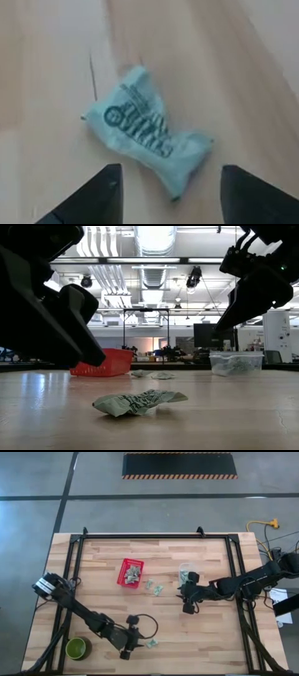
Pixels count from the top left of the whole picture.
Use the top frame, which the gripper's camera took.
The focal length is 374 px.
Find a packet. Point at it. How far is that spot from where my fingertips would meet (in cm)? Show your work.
Where the fingertips would meet: at (173, 180), depth ~ 11.0 cm
Packet: at (150, 131), depth ~ 14.6 cm
Forward = object depth - fingertip depth = 14.6 - 11.0 = 3.6 cm
Right of the fingertips ~ -0.6 cm
Down from the fingertips ~ -1.3 cm
Distance = sqrt(forward**2 + right**2 + down**2) = sqrt(3.6**2 + (-0.6)**2 + (-1.3)**2) = 3.9 cm
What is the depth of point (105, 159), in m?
0.148
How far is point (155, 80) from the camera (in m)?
0.169
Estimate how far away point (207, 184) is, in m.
0.142
